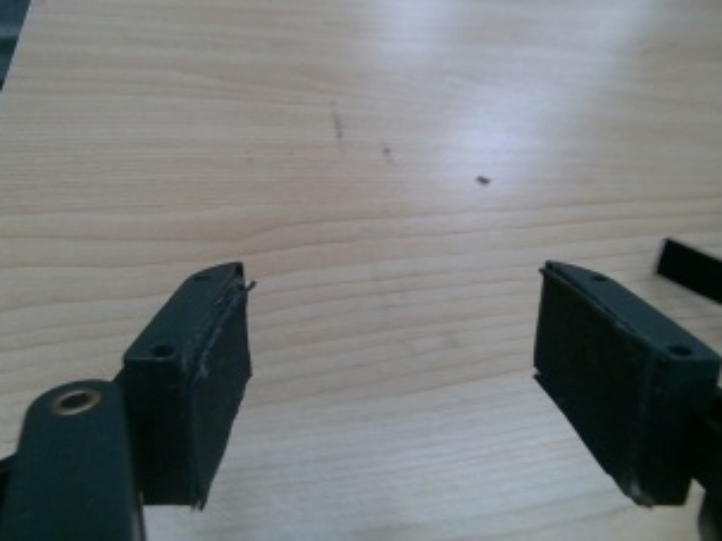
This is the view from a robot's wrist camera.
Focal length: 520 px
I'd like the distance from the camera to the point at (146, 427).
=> Approximately 6.9 centimetres.
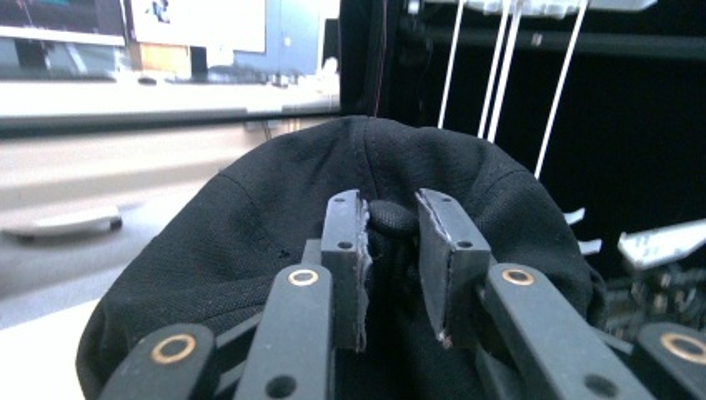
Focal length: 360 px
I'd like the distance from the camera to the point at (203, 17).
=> Approximately 166.6 centimetres.
